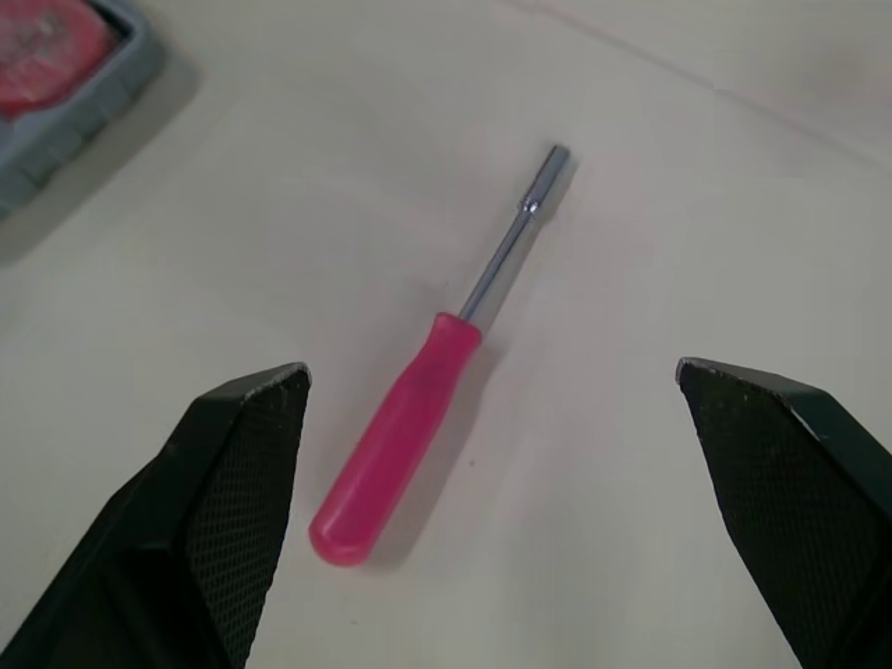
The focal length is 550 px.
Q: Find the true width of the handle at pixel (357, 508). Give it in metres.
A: Around 0.019 metres
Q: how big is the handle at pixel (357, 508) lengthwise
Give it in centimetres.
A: Around 8.6 centimetres
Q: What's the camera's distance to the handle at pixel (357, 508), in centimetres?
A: Around 15.9 centimetres
